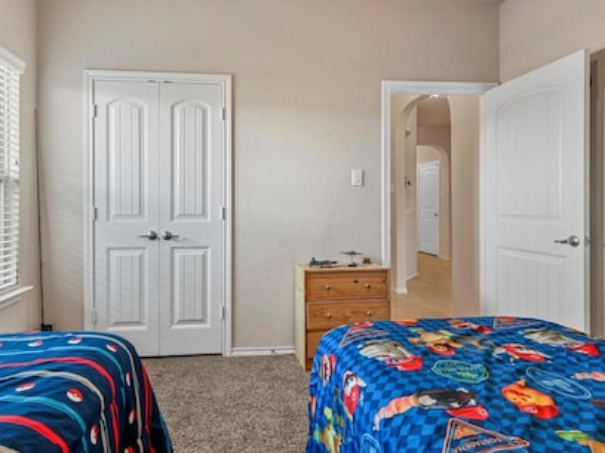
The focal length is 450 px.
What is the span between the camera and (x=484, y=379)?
1.25m

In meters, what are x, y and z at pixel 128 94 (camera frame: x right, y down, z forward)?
(-1.29, -0.98, 3.14)

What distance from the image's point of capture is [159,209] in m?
3.24

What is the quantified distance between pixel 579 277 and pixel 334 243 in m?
1.57

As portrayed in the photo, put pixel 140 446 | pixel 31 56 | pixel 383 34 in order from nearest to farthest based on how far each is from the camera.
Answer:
pixel 140 446, pixel 31 56, pixel 383 34

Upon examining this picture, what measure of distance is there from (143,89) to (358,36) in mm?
1715

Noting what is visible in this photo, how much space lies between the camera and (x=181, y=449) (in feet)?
6.81

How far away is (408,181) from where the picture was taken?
8003mm

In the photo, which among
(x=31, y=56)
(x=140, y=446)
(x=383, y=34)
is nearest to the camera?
(x=140, y=446)

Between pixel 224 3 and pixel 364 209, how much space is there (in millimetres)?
1914

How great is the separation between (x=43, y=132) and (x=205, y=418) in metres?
2.27

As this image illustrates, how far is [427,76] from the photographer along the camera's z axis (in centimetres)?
363

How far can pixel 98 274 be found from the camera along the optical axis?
10.4 feet

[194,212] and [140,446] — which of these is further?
[194,212]

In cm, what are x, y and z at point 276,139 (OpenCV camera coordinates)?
(-21, -67, 340)

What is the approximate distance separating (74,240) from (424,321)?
252 cm

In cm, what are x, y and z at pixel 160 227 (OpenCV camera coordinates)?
(-106, 0, 324)

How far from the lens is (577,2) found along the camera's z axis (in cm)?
293

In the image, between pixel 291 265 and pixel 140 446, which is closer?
pixel 140 446

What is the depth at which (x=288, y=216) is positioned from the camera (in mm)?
3462

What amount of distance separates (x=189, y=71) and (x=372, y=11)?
5.00 ft

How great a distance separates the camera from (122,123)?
315 centimetres
